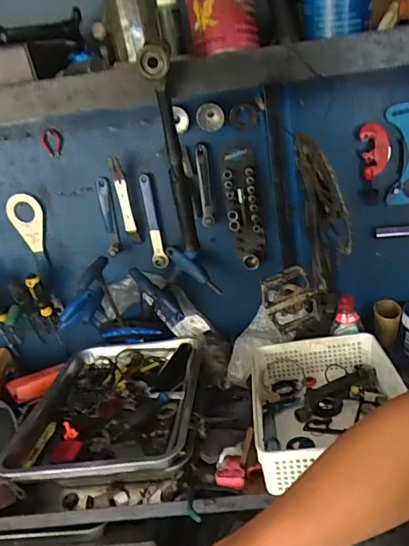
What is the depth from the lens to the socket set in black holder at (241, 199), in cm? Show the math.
Edges: (236, 143), (254, 270)
Actual span across the view: about 26.4 cm
Span in pixels = sqrt((254 - 236)^2 + (270 - 143)^2) = 128 px
Focal length: about 480 px
Depth = focal length * actual span / span in pixels = 480 * 26.4 / 128 = 99.0 cm
